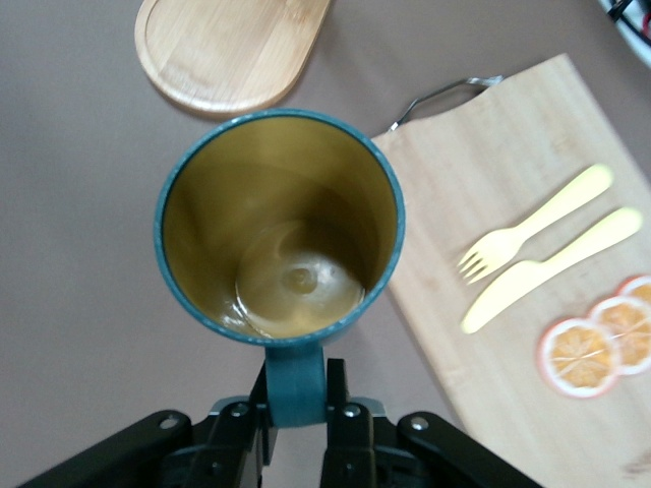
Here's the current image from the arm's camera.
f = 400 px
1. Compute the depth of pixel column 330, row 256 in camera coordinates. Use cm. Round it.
20cm
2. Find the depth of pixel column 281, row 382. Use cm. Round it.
13cm
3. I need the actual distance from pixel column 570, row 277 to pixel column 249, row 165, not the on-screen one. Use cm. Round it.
27cm
